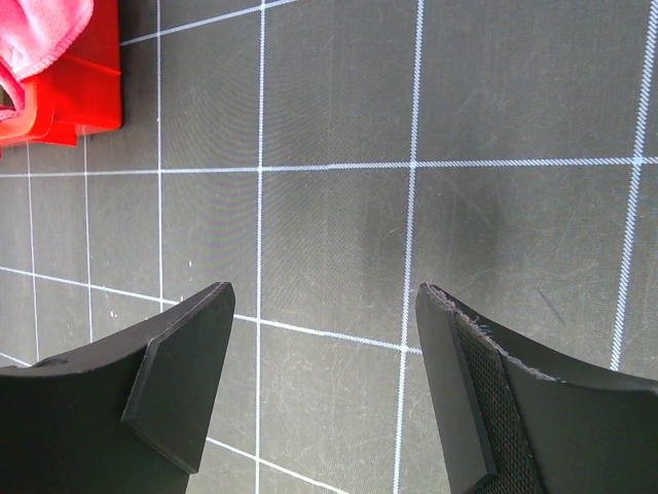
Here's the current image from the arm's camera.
how much do we shift the wrist sideways to center the fingers on the towel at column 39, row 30
Use mm. Answer: Left: 182 millimeters.
Compute the depth of the towel in camera coordinates. Use mm. Answer: 253 millimeters.
